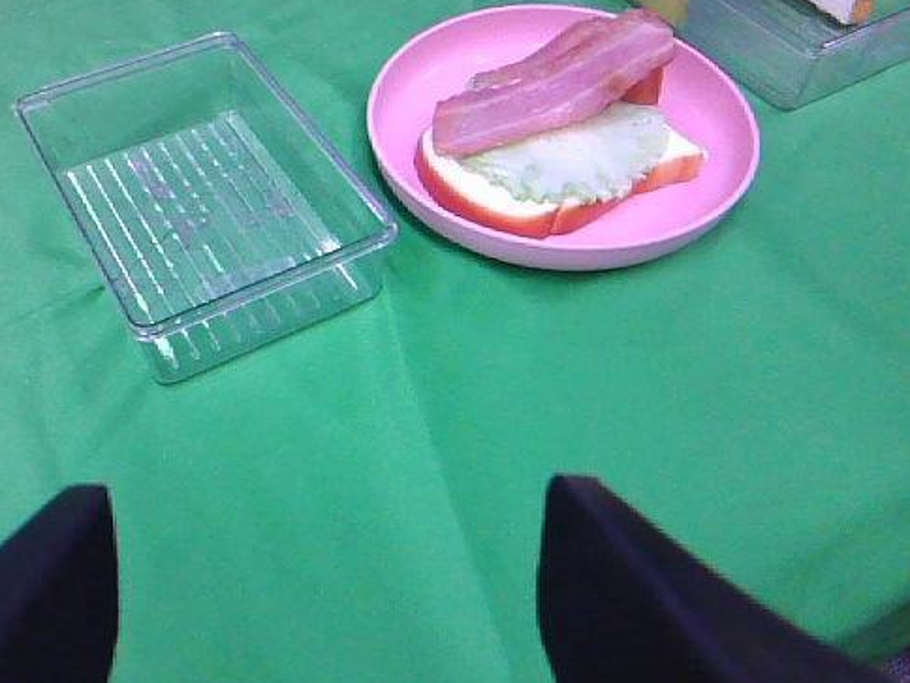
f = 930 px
**Advance the TCP 90 cm along its approach direction: would it remain short of the pink meat strip at pixel (563, 87)?
1) No
2) Yes**
1) No

**what in-plane offset gets the end effector aligned with the pink meat strip at pixel (563, 87) in the wrist cam view
1) right by 13.5 cm, then up by 0.2 cm
2) left by 13.5 cm, then up by 0.2 cm**
1) right by 13.5 cm, then up by 0.2 cm

